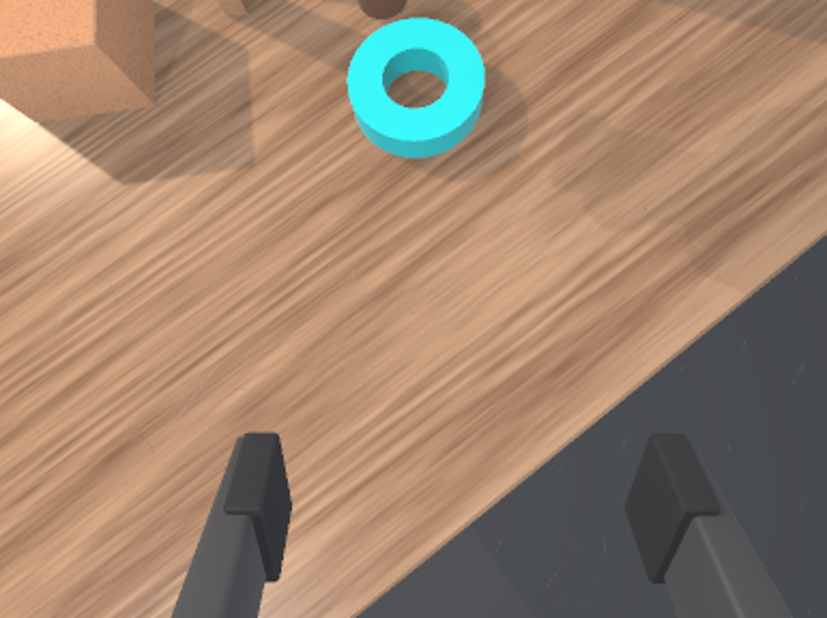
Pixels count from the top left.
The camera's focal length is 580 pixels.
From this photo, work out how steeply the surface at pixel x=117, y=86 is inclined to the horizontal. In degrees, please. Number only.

90

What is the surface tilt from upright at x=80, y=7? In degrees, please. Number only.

90

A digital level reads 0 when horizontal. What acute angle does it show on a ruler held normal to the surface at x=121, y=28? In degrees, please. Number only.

0

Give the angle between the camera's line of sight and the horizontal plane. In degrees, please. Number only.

80

